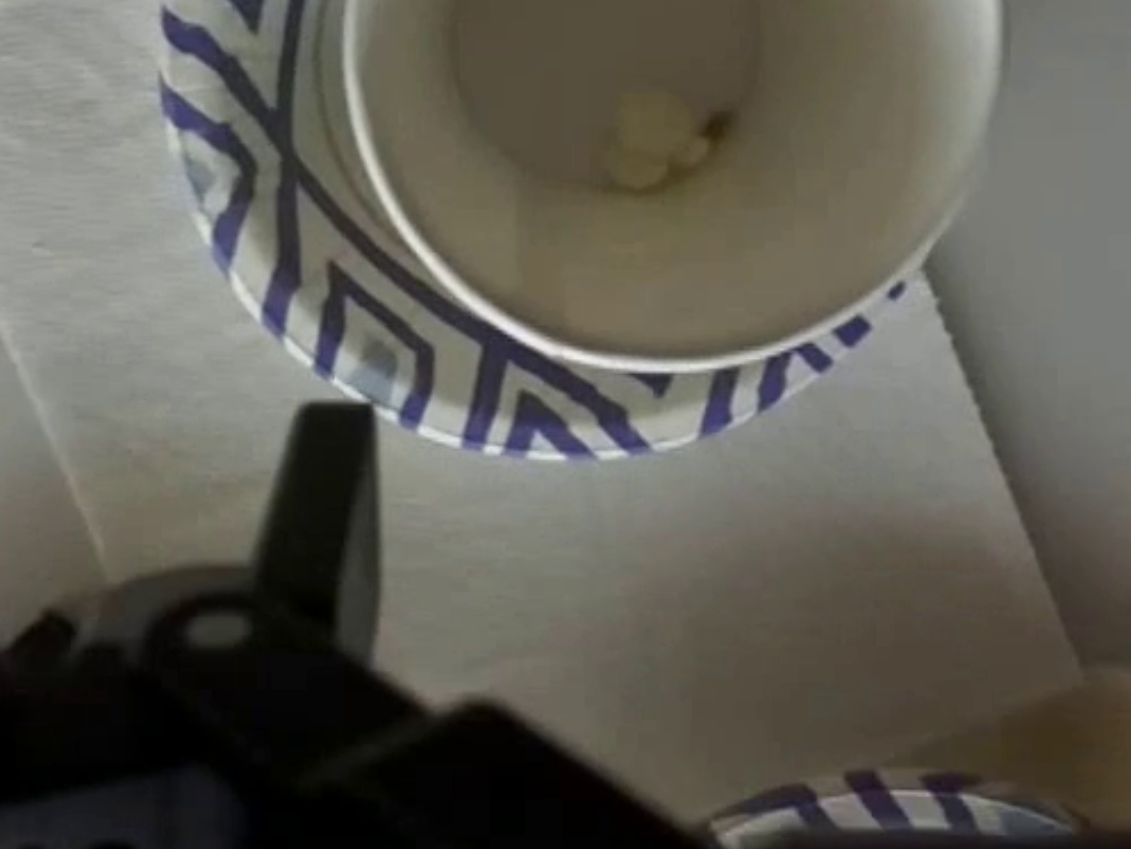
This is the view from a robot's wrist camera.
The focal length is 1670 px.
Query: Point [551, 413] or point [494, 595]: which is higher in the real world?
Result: Point [551, 413].
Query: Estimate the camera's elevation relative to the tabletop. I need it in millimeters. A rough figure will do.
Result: 337mm.
